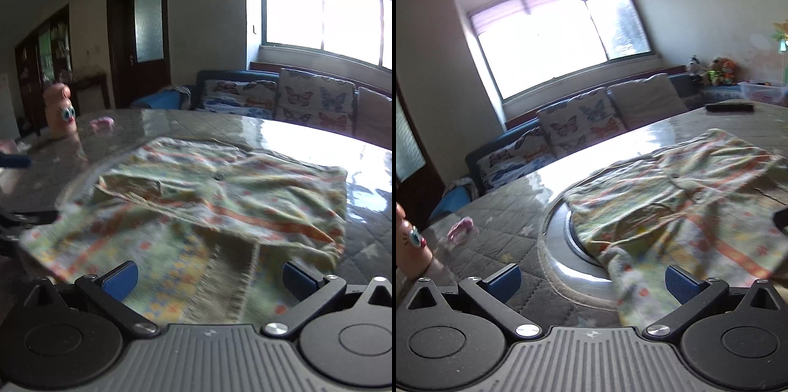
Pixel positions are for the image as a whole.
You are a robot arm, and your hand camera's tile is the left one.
**Question:** In this picture, how far from the camera is the round table at (391,235)? Give it in centimetres. Number only.
**Answer:** 18.7

**Question:** Pick the nearer of the patterned shirt at (210,211) and the spot at pixel (63,86).
**Answer:** patterned shirt at (210,211)

**Question:** Depth-wise, the spot at pixel (286,55) or the spot at pixel (306,105): which comes first?
**Answer:** spot at pixel (306,105)

**Question:** Between the round table at (391,235) and the patterned shirt at (210,211), how far is it? Give it in centimetres. Number only.
**Answer:** 22.2

**Question:** Could you estimate how far the spot at pixel (169,71) is from the camera? Give it in centimetres. Number only.
**Answer:** 206.6

**Question:** For the log: distance between the spot at pixel (63,86) and the spot at pixel (361,210)? Give it in centimetres. Number only.
**Answer:** 70.3

